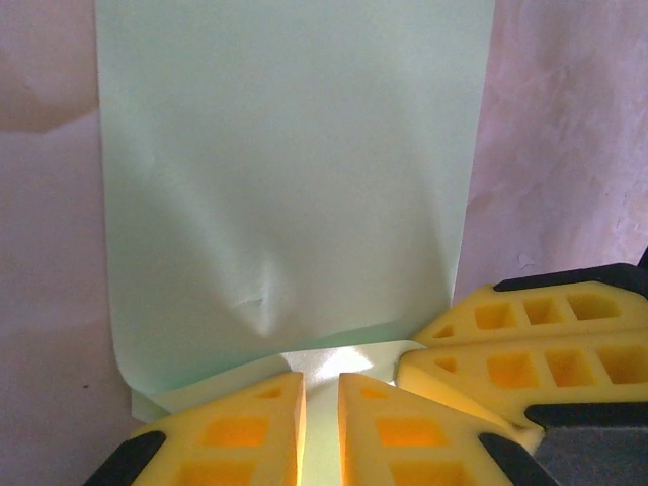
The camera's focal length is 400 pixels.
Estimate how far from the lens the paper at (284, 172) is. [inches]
3.2
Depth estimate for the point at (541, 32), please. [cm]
13.2
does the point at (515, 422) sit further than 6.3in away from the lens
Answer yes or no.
No
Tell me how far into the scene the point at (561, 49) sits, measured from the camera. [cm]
14.3
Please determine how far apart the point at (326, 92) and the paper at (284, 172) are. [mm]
19
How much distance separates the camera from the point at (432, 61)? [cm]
10.1
